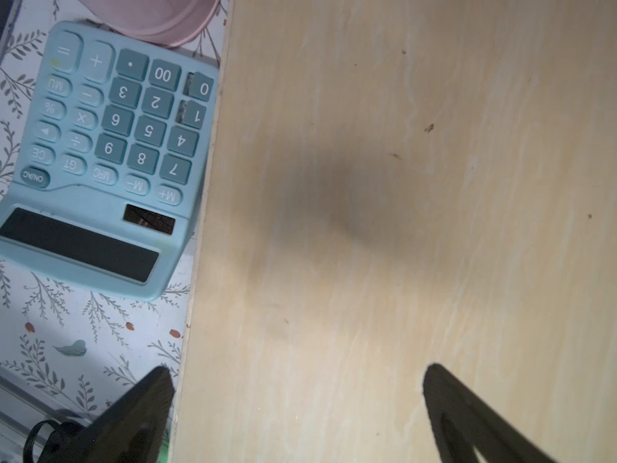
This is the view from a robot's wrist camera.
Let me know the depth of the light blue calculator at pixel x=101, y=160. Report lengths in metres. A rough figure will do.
Roughly 0.16 metres.
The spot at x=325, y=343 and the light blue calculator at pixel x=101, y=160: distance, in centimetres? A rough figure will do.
Roughly 18 centimetres.
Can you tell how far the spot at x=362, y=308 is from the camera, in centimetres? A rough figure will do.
Roughly 15 centimetres.
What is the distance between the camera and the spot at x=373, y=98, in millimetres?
Roughly 141 millimetres.
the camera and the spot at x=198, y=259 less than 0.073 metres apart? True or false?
False.
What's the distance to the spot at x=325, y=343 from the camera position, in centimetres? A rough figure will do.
Roughly 15 centimetres.
